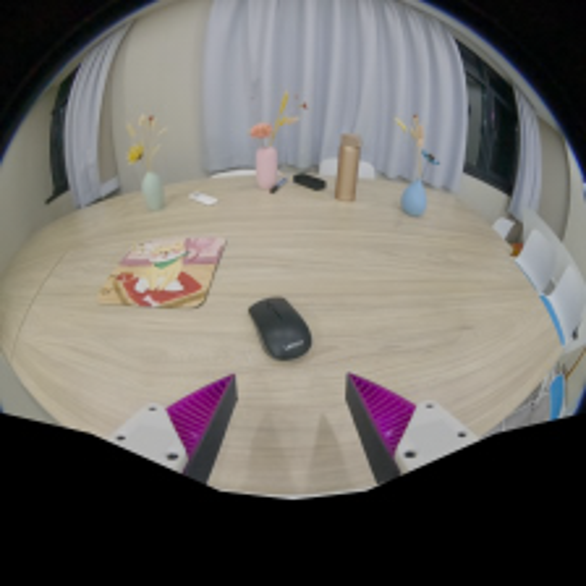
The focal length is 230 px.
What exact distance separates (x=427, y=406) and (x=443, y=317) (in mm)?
307

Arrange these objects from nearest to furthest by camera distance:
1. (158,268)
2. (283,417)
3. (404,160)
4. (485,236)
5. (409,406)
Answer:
(409,406) < (283,417) < (158,268) < (485,236) < (404,160)

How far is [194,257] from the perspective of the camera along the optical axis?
425mm

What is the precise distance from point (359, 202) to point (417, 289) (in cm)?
39.6

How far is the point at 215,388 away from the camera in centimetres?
13.2

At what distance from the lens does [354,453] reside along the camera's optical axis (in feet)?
0.628

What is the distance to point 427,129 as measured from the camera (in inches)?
36.73

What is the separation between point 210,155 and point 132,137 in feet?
2.029

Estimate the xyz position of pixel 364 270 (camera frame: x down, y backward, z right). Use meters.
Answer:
(-0.040, -0.414, 0.134)

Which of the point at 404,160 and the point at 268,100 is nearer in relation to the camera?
the point at 268,100

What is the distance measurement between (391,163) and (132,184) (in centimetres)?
168.4

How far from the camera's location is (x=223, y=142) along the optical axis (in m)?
1.041

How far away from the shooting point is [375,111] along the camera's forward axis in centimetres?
92.7

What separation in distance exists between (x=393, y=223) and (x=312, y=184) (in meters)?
0.310

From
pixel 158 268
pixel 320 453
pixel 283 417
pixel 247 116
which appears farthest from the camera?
pixel 247 116

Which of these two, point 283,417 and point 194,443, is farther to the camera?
point 283,417

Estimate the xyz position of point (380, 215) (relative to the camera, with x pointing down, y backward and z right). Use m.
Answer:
(-0.222, -0.606, 0.253)

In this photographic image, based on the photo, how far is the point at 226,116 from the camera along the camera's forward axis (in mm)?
931

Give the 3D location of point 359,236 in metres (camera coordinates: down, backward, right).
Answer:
(-0.129, -0.506, 0.154)

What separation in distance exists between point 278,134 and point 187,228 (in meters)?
0.916

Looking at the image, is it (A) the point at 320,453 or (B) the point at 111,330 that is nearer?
(A) the point at 320,453

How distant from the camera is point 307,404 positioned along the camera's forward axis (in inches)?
9.29

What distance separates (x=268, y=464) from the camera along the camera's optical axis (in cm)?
18.2
